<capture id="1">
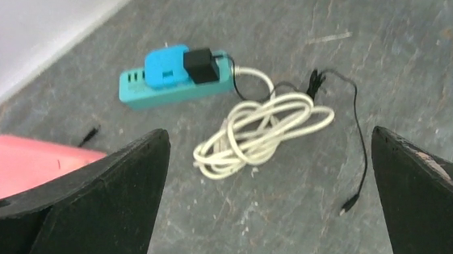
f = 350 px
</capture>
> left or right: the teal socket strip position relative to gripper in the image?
Left
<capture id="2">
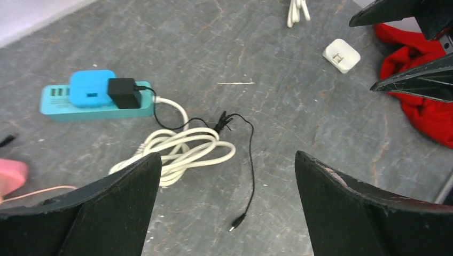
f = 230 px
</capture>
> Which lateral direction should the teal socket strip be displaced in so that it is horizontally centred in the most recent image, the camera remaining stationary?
Right
